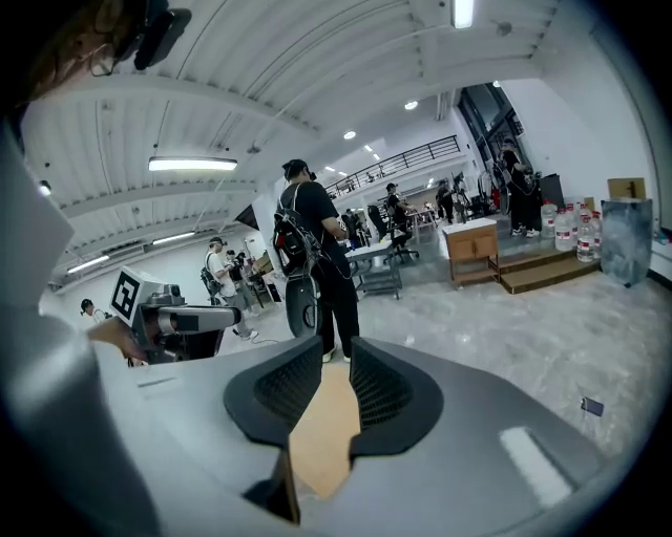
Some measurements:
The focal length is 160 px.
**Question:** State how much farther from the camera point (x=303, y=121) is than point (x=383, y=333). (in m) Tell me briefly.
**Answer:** It's 0.31 m farther away.

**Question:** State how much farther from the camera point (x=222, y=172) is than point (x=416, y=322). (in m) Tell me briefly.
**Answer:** It's 0.82 m farther away.

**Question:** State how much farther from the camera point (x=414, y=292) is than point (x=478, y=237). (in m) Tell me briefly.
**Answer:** It's 0.73 m farther away.

